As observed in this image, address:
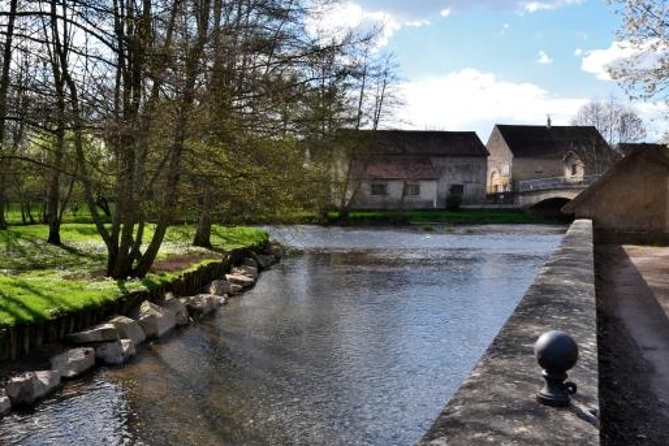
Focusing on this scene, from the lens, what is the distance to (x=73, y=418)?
8.60 meters

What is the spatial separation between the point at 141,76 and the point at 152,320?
19.9ft

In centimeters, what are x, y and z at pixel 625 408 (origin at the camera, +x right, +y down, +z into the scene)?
(248, 159, 622)

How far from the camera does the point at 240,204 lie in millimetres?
19645

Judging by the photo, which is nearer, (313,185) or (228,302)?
(228,302)

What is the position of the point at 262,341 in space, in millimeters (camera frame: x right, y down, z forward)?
(-1335, 2187, 13228)

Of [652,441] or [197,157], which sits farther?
[197,157]

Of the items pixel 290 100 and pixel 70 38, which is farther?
pixel 290 100

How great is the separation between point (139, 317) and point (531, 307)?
26.4 ft

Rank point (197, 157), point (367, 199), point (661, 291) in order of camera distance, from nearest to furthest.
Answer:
point (661, 291) < point (197, 157) < point (367, 199)

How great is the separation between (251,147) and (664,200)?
1222 centimetres

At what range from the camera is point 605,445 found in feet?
17.4

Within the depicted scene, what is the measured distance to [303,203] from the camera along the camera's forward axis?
84.4 feet

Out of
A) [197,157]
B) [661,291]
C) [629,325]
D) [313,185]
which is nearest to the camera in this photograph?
[629,325]

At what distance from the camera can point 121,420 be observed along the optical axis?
8.53 meters

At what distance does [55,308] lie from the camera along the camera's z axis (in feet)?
39.1

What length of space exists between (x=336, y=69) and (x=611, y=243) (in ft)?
31.6

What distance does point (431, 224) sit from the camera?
5301 centimetres

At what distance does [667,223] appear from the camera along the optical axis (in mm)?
21077

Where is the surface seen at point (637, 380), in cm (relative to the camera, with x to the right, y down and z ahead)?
(294, 153, 710)

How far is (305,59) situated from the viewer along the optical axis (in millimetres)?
18463

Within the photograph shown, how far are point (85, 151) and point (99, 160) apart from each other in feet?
1.45

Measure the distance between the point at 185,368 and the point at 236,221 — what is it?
38.9 feet
